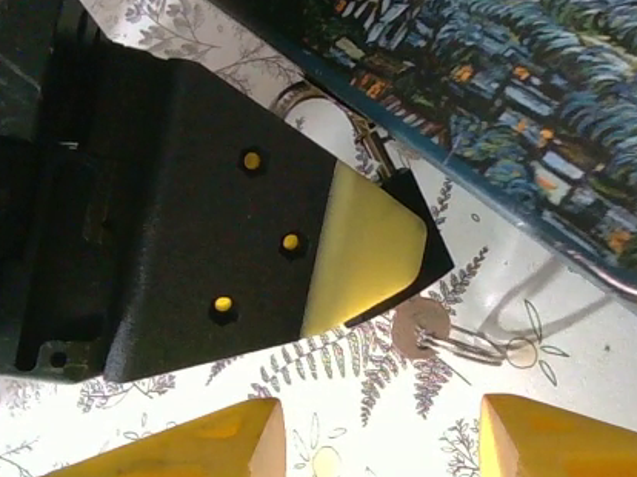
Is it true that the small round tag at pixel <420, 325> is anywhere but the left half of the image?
yes
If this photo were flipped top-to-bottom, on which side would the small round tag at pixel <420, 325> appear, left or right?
right
